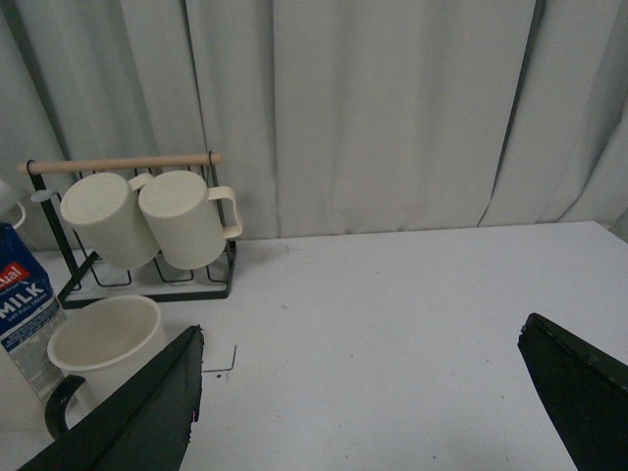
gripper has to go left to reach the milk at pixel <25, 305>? Yes
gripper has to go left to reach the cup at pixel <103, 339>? Yes
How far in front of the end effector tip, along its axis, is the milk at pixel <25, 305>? 16.7 centimeters
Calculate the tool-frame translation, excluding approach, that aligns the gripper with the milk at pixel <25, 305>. Left 24.2 centimeters, down 13.2 centimeters
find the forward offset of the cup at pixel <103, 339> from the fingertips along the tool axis 21.0 centimeters
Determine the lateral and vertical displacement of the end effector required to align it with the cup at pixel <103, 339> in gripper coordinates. Left 22.0 centimeters, down 21.0 centimeters
